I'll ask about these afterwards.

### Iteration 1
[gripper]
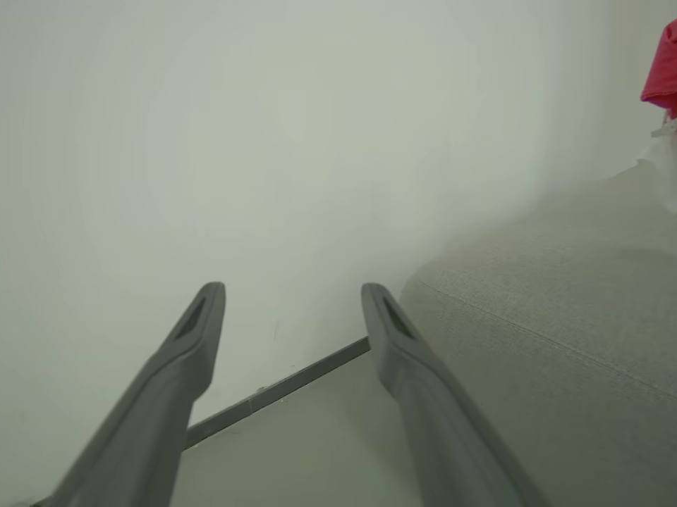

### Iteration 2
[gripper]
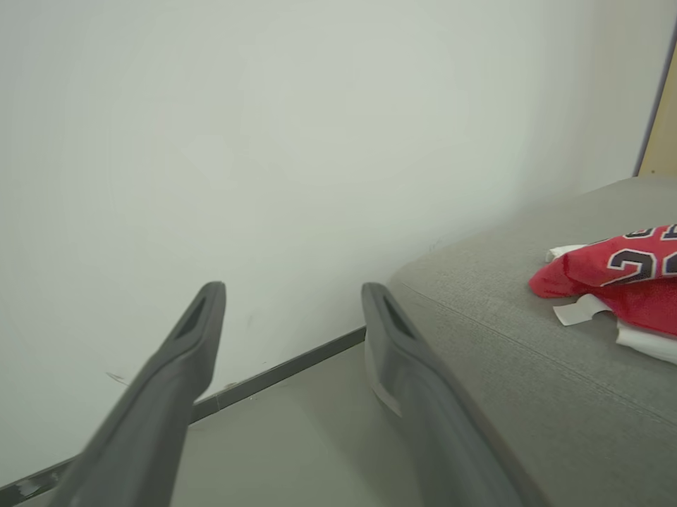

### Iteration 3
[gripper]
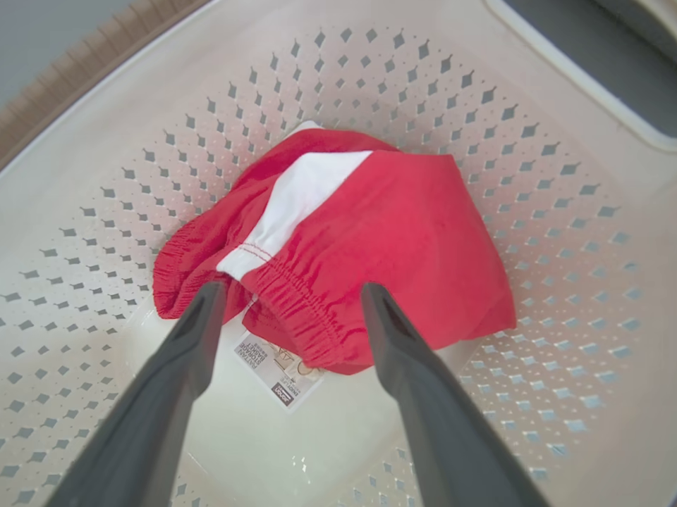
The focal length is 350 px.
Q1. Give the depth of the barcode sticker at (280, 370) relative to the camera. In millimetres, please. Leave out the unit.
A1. 231

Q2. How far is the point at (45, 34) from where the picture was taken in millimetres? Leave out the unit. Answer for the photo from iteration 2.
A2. 384

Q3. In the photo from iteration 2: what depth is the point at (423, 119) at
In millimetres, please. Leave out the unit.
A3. 796

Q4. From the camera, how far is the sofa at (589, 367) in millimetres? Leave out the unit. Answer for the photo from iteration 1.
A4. 385

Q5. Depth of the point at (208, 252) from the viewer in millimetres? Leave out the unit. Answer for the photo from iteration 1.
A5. 607

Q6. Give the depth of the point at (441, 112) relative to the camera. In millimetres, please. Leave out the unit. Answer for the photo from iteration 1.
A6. 819

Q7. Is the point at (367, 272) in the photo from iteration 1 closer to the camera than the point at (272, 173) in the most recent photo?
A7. Nope.

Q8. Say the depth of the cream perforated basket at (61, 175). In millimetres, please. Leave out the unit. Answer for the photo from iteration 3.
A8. 123

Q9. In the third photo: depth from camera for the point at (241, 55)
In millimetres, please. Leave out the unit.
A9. 151

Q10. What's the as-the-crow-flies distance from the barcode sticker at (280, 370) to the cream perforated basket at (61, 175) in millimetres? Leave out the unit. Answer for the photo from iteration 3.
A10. 171

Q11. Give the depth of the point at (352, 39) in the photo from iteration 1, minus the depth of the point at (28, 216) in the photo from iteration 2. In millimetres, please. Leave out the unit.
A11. 216

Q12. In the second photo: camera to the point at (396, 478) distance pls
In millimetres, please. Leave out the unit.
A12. 596

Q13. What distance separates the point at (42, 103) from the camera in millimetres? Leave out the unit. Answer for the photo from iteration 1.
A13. 418

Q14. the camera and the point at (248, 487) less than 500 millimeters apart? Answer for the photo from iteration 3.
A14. Yep.

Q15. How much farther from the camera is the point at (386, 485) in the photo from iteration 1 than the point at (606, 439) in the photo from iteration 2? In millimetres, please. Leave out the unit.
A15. 262

